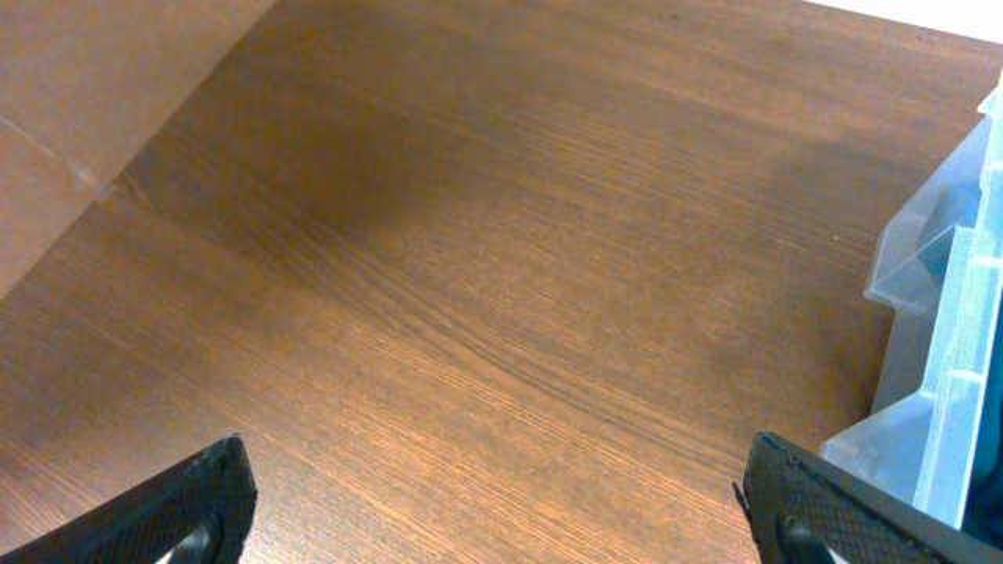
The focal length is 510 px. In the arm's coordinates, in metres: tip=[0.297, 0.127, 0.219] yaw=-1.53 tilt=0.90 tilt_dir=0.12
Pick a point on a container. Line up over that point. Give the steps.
Container: pixel (942, 318)
Where the gripper would land: (538, 505)
Error right in the picture ~ 0.169 m
Error up in the picture ~ 0.065 m
Picture right, in the arm's axes = (cos(yaw), sin(yaw)) = (cos(-1.53), sin(-1.53)) = (0.041, -0.999)
Picture up, in the arm's axes = (-sin(yaw), cos(yaw)) = (0.999, 0.041)
Move = error right * picture right + error up * picture up = 0.169 * (0.041, -0.999) + 0.065 * (0.999, 0.041) = (0.072, -0.166) m
New position = tip + move = (0.297, 0.127) + (0.072, -0.166) = (0.369, -0.039) m
Length of the move = sqrt(0.072**2 + (-0.166)**2) = 0.181 m
Lined up before the move (within 0.02 m)? 0.181 >= 0.02, so no
